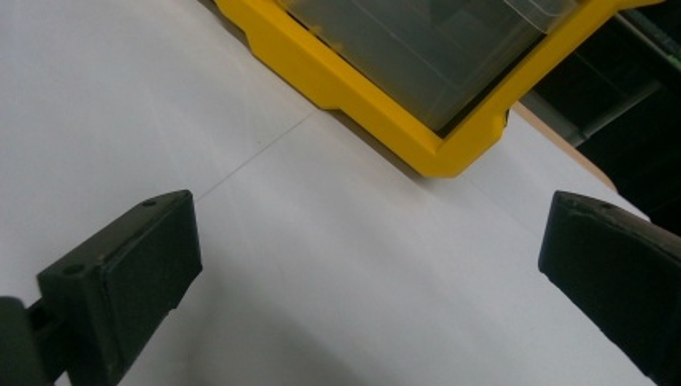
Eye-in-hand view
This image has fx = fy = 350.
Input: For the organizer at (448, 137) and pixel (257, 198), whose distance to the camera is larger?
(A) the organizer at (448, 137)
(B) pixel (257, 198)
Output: A
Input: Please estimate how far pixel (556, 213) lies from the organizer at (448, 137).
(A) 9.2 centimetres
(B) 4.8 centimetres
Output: A
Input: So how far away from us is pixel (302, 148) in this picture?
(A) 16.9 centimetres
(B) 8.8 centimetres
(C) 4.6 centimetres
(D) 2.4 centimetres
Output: A
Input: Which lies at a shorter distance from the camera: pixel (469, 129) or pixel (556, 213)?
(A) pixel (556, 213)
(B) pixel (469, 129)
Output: A
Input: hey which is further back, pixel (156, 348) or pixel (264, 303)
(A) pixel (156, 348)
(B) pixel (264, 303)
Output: B
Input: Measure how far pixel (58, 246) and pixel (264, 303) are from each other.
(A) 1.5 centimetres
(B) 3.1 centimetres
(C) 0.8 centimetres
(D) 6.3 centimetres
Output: D
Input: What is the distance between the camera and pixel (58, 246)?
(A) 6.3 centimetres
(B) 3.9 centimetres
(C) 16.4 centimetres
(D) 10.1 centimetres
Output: D
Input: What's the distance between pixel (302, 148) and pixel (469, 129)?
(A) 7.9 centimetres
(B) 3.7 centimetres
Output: A
